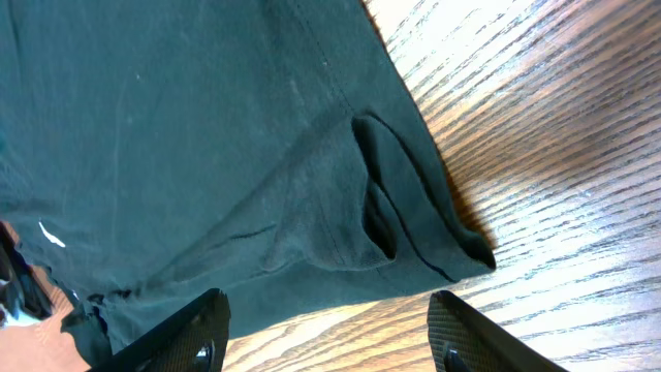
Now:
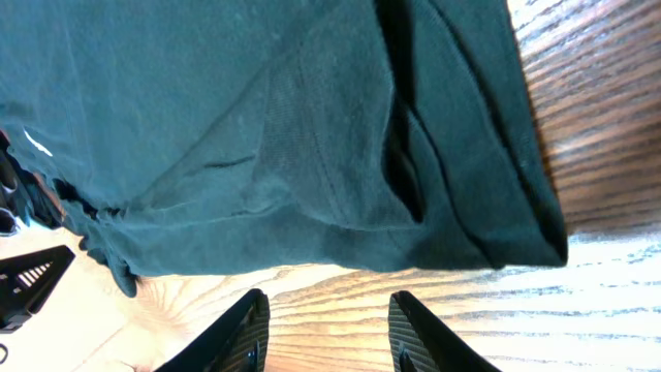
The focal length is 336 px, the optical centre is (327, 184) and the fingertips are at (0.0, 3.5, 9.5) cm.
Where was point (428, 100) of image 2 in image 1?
[389, 180]
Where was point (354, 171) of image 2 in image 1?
[347, 228]
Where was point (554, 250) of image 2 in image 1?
[482, 263]
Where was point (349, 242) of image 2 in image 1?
[351, 282]
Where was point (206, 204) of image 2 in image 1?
[228, 270]
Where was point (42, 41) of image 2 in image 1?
[86, 150]
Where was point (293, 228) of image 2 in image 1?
[306, 280]
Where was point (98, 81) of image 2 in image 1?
[134, 178]
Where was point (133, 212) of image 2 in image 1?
[151, 289]
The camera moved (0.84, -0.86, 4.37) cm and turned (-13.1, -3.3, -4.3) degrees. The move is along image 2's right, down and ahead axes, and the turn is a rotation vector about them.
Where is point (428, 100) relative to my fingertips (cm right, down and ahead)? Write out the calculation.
Same point in image 1: (389, 180)
Lens distortion: small, but the parallax is too slight for a reliable depth
Depth by eye ≈ 8.1 cm
Right of the camera = (x − centre x) × depth ÷ focal length = (428 − 327) × 8.1 ÷ 336 = 2.4 cm
Down from the camera = (y − centre y) × depth ÷ focal length = (100 − 184) × 8.1 ÷ 336 = -2.0 cm
From the fingertips = (right, down, depth) − fingertips = (2.4, -2.0, 8.1) − (0.0, 3.5, 9.5) = (2.4, -5.5, -1.4) cm
Between the fingers? no
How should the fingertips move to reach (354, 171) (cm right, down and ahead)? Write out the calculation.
Same point in image 1: (347, 228)
Lens distortion: small
Corrected for the turn = (347, 228) rotated by (13.1, 3.3, 4.3) degrees = (366, 153)
Parallax in y = 153 − 171 = -18 px
Pixels from centre = 153 − 184 = -31 px
Depth = (focal length × move down − pixels from centre × move ahead) ÷ parallax = (336 × (-0.86) − (-31) × 4.37) ÷ (-18) = (-288.96 − (-135.47)) ÷ (-18) = -153.49 ÷ (-18) = 8.5 cm
Right of the camera = (x − centre x) × depth ÷ focal length = (354 − 327) × 8.5 ÷ 336 = 0.7 cm
Down from the camera = (y − centre y) × depth ÷ focal length = (171 − 184) × 8.5 ÷ 336 = -0.3 cm
From the fingertips = (right, down, depth) − fingertips = (0.7, -0.3, 8.5) − (0.0, 3.5, 9.5) = (0.7, -3.8, -1.0) cm
Between the fingers? no
